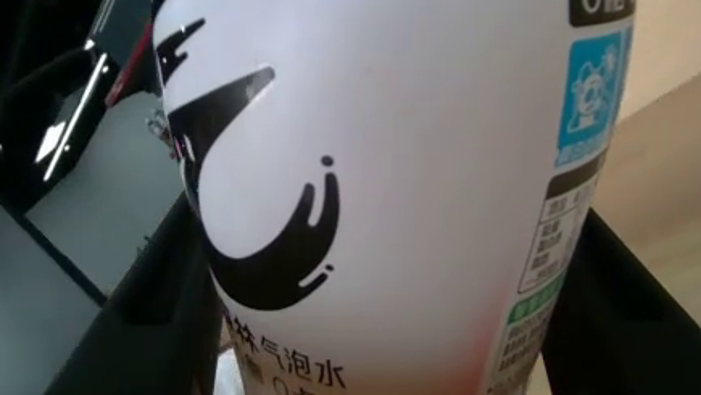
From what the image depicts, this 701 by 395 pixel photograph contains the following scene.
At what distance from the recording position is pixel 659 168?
353 mm

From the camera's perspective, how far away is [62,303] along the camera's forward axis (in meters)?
0.617

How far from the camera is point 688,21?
14.04 inches

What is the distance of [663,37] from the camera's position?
1.207 feet

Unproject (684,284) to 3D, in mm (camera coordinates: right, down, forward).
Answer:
(175, 46, 285)

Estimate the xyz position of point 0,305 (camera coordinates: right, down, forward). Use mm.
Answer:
(-424, 131, 635)

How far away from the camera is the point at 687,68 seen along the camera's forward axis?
0.377 meters

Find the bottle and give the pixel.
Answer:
(384, 137)

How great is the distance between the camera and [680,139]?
35.6 centimetres

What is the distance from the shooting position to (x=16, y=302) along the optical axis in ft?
2.064

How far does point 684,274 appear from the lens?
0.947 feet
